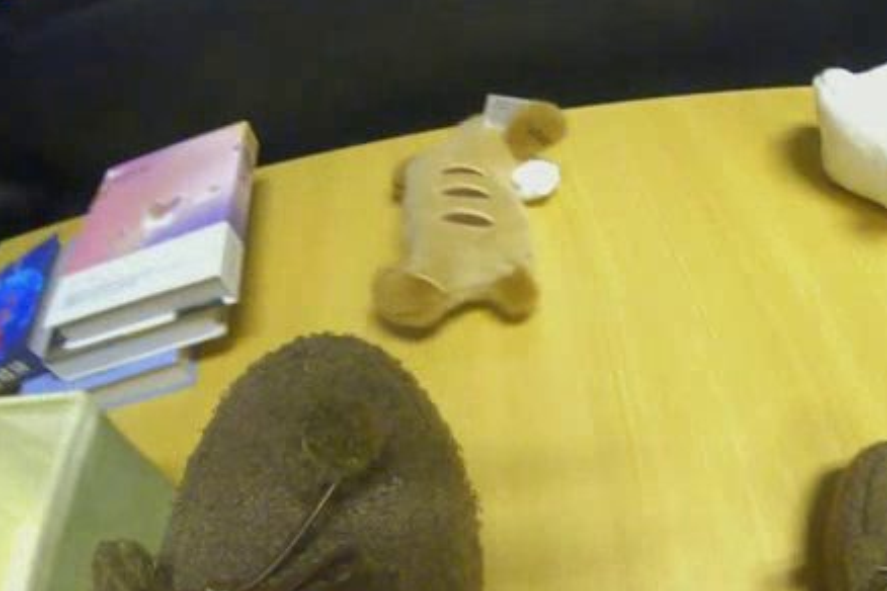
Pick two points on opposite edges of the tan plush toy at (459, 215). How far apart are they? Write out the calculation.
True size ≈ 9.8 cm
Edges: (400, 205), (527, 227)
Size in the image = sqrt((527 - 400)^2 + (227 - 205)^2) = 129 px
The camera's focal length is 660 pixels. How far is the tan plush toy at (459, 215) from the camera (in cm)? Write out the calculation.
Distance from the camera = focal length * true size / size in the image = 660 * 9.8 / 129 = 50.1 cm
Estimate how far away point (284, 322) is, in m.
0.520
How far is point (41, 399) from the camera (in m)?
0.266
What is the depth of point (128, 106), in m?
0.660
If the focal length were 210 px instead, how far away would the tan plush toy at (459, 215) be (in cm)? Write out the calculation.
Distance from the camera = focal length * true size / size in the image = 210 * 9.8 / 129 = 16.0 cm
